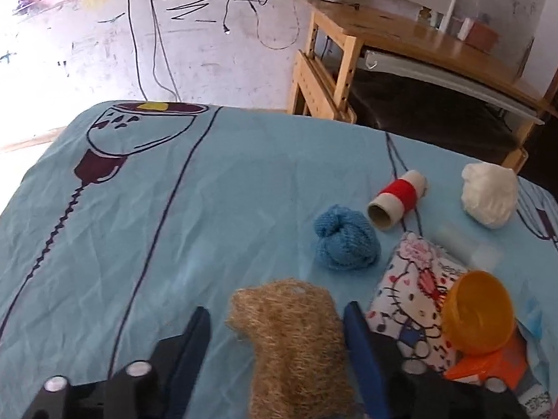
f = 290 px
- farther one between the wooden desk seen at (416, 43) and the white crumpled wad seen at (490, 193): wooden desk
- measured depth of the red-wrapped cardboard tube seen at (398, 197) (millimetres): 177
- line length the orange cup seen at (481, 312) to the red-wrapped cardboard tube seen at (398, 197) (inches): 4
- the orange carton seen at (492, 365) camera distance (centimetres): 9
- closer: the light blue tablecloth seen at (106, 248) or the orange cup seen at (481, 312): orange cup
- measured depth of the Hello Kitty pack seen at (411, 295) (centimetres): 13
